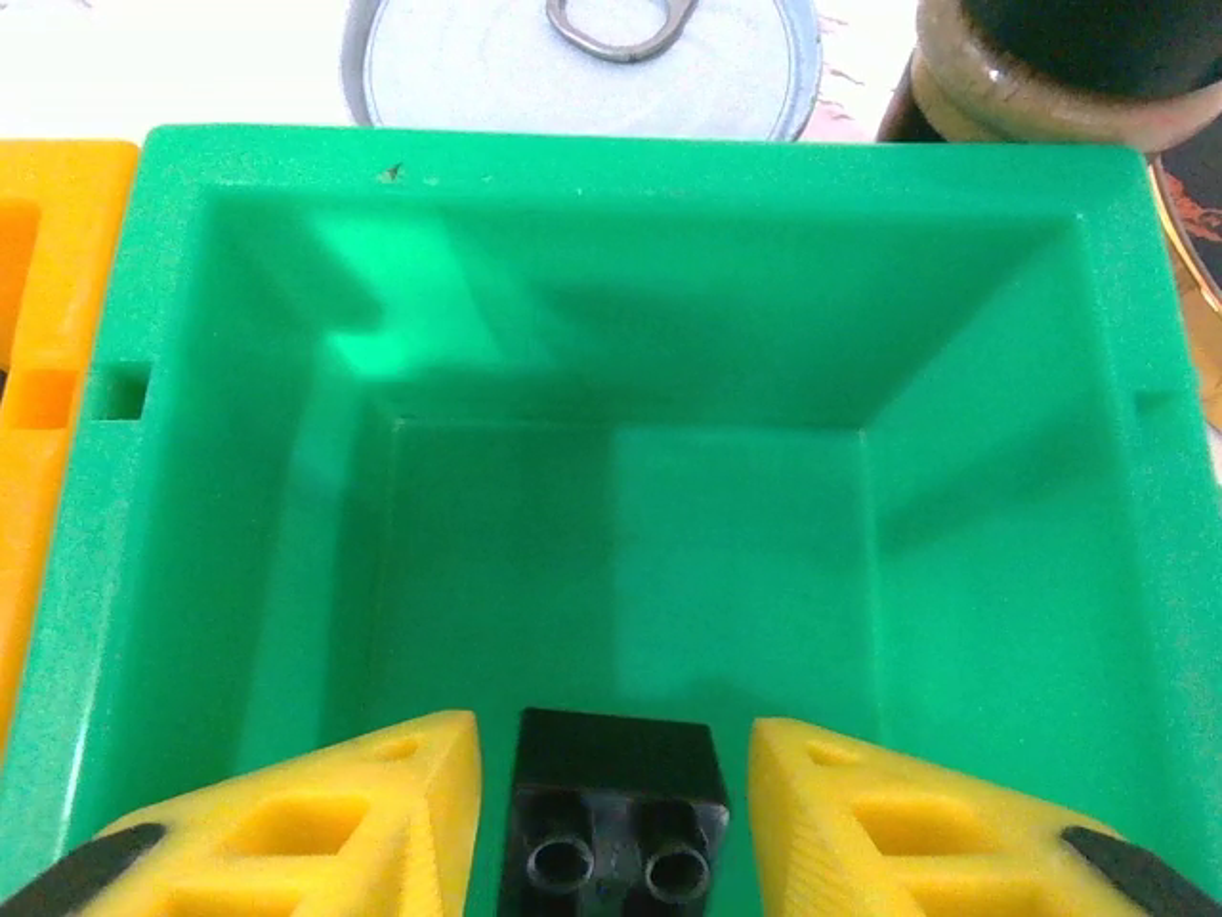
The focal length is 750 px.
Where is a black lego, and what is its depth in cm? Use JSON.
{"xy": [615, 793], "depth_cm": 7.9}
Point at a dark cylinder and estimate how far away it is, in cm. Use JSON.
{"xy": [1060, 58], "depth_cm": 8.8}
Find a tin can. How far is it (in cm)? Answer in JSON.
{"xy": [583, 58], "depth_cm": 11.9}
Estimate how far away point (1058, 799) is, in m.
0.088
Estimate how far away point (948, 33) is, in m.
0.095
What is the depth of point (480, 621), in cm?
14.8
